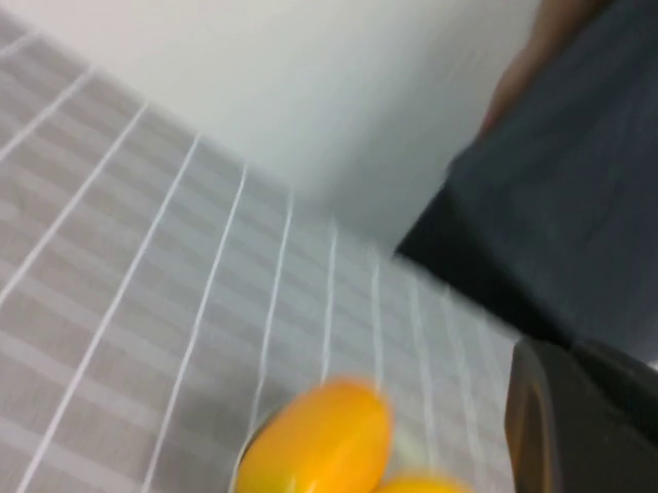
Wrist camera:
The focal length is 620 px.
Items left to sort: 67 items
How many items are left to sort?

There are 67 items left to sort.

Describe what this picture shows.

A blurry, tilted view shows orange-yellow, mango-like fruits on a grey surface with white stripes, with a pale wall behind, dark fabric at the upper right and a dark gripper part at the lower right.

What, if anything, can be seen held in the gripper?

Nothing can be seen held in the gripper.

Please report the distance between the lens and the oval fruit near (320, 445).

29.5 cm

What's the depth to the spot at pixel (638, 424)?

8.4 cm

Measured from the camera, is the spot at pixel (563, 442) farther than the spot at pixel (340, 58)? Yes or no?

no

What's the distance to the spot at pixel (387, 260) from the camera position?

63.7 cm

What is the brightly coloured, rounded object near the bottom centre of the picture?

An orange-yellow, mango-like fruit

